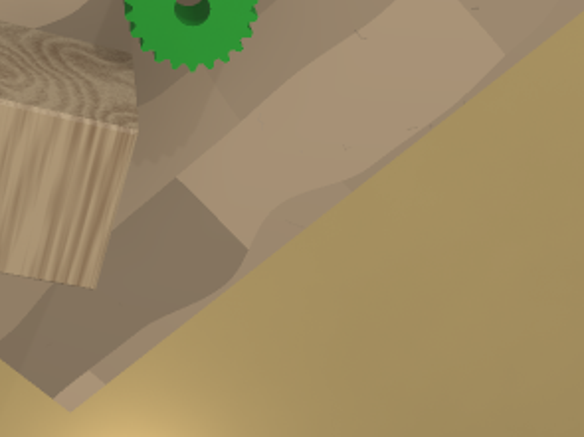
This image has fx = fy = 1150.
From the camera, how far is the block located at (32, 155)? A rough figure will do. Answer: ~31 cm
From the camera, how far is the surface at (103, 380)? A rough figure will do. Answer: ~42 cm
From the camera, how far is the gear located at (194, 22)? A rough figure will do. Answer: ~35 cm
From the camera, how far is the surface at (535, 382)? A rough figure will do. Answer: ~46 cm
